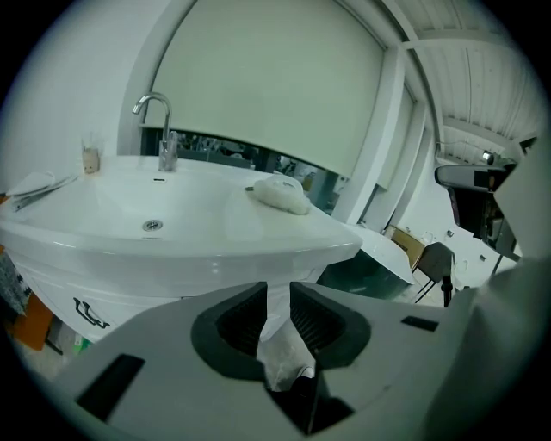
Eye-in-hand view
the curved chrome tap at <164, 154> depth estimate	325 millimetres
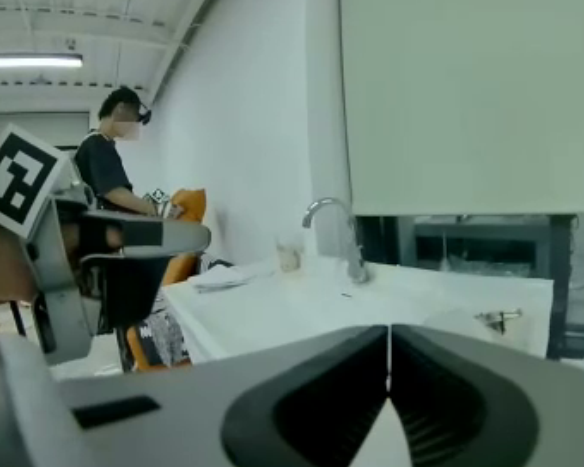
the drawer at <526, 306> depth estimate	362 millimetres
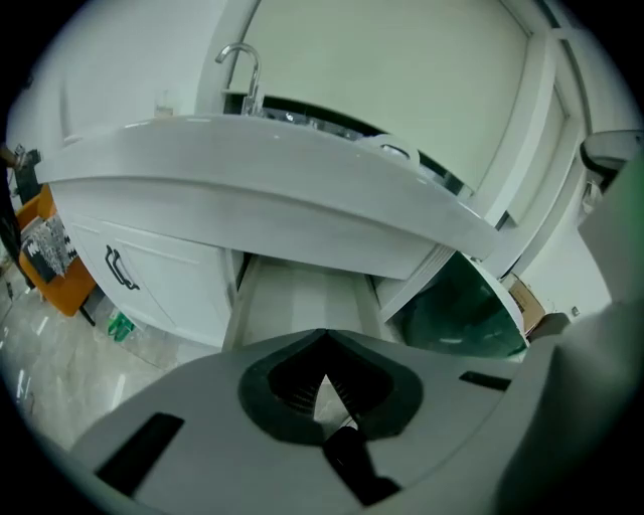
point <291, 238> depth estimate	174 millimetres
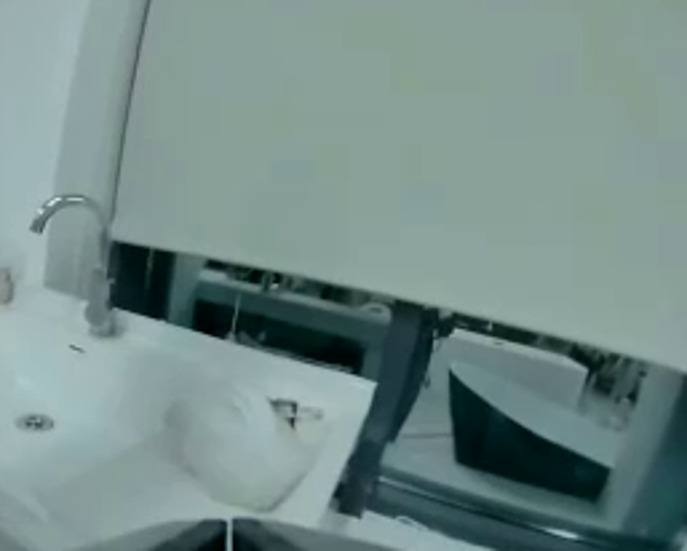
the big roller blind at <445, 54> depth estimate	754 millimetres
